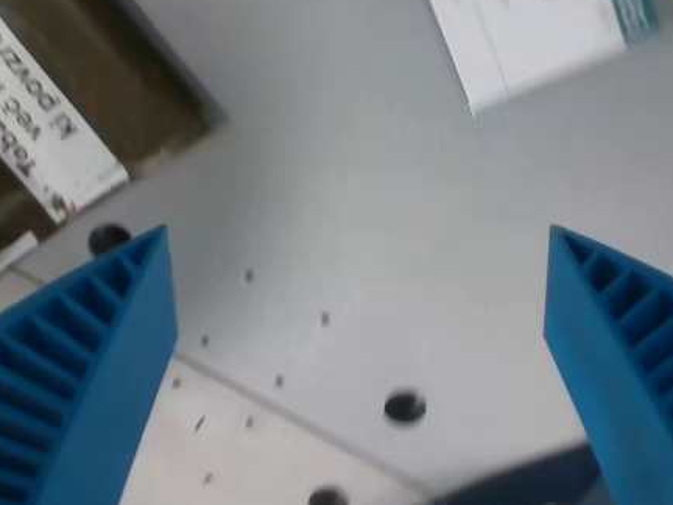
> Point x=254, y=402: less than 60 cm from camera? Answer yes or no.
yes
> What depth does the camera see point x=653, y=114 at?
34.4 cm
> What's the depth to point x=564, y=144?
35.0 cm
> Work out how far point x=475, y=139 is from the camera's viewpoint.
35.0 cm
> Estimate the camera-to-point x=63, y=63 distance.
33.9 cm
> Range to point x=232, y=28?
33.6 cm
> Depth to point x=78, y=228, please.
37.2 cm
